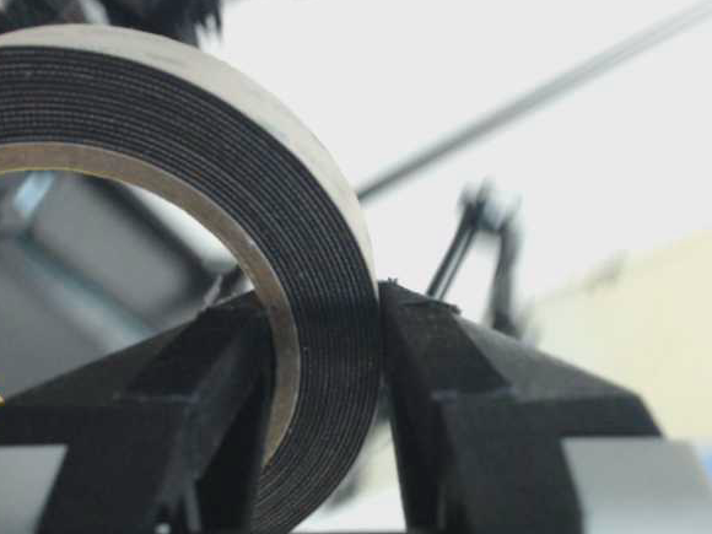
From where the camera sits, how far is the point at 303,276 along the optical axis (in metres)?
0.135

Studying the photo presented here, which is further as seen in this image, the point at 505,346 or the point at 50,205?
the point at 50,205

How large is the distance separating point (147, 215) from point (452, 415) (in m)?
0.828

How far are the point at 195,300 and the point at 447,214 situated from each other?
29.8 cm

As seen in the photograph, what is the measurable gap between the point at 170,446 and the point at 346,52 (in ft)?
2.239

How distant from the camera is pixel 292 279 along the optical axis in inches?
5.33

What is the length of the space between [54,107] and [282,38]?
631 millimetres

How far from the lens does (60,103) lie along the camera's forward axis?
121 mm

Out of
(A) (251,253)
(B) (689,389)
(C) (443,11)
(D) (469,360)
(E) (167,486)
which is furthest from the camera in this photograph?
(B) (689,389)

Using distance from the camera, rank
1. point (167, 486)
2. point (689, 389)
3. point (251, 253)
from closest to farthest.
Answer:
point (167, 486), point (251, 253), point (689, 389)

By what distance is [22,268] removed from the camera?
67.9 centimetres

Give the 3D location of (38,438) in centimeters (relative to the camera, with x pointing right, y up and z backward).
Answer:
(-3.6, -1.9, -8.7)

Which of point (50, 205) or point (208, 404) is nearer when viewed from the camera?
point (208, 404)

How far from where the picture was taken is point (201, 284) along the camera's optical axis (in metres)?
0.906

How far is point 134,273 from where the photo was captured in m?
0.812

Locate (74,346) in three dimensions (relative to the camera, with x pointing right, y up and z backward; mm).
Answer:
(-249, -71, -686)

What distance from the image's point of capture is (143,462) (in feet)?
0.285

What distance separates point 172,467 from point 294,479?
0.071 meters

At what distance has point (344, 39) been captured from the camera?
725mm

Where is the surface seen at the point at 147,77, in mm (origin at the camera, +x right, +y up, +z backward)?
(-32, 29, -120)

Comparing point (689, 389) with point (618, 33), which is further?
point (689, 389)

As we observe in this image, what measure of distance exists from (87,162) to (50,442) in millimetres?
54

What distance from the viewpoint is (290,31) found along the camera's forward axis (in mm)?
720
